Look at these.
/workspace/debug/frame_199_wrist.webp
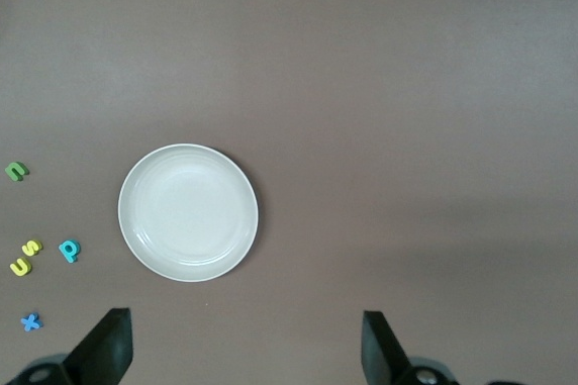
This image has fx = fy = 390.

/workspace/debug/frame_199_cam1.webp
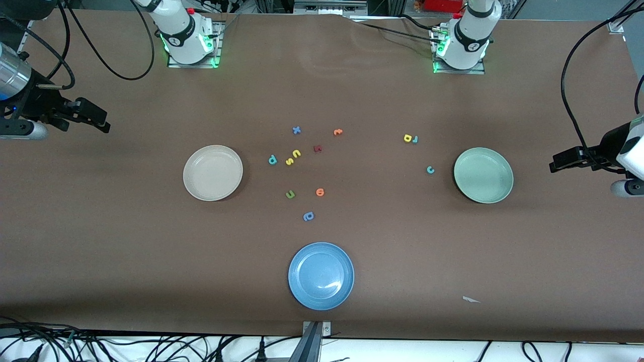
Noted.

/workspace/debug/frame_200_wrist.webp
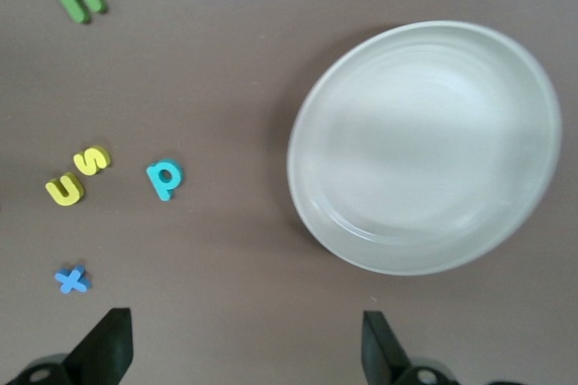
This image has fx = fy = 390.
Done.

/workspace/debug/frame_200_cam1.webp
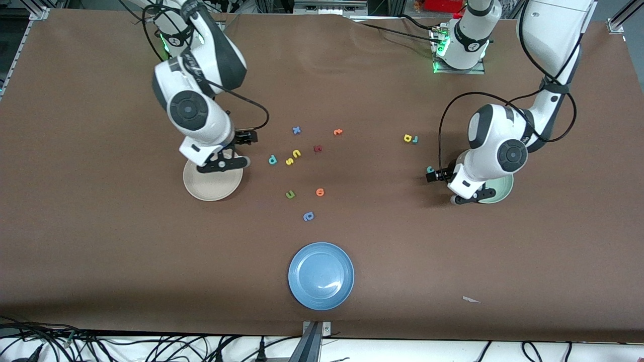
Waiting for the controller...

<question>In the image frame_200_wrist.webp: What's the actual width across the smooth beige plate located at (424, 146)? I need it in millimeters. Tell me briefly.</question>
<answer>About 200 mm, judging by the image.</answer>
